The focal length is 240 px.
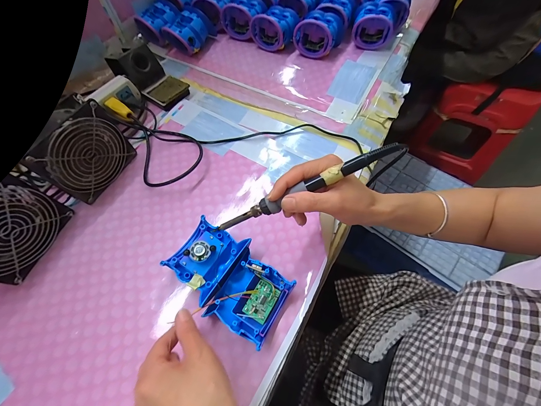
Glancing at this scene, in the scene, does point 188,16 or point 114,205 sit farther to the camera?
point 188,16

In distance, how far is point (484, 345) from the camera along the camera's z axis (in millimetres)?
174

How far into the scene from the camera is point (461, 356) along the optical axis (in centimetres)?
18.3

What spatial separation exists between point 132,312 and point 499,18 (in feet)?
4.03

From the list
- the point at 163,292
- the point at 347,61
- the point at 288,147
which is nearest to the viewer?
the point at 163,292

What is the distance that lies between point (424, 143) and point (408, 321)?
37.66 inches

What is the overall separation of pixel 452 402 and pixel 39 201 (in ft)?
1.63

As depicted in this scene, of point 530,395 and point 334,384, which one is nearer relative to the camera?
point 530,395

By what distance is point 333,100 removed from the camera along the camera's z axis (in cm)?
47.7

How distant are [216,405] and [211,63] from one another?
61.3cm

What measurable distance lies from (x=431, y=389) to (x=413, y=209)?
169mm

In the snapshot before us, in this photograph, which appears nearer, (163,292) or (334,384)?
(163,292)

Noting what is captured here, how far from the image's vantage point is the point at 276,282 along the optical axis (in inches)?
11.55

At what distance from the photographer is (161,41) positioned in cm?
56.1

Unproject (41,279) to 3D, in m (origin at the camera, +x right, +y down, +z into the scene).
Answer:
(-0.322, 0.107, 0.331)

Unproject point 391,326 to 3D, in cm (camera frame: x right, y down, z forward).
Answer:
(19.0, 19.2, 36.8)

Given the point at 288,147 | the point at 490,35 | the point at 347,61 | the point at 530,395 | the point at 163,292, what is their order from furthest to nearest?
the point at 490,35, the point at 347,61, the point at 288,147, the point at 163,292, the point at 530,395

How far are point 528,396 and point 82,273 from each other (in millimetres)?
459

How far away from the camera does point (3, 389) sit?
27.2cm

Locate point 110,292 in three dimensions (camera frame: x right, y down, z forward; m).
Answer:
(-0.216, 0.120, 0.318)

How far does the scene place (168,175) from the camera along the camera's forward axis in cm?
40.8

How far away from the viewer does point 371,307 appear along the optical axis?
1.433 feet

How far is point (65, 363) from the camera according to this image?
28.2 centimetres
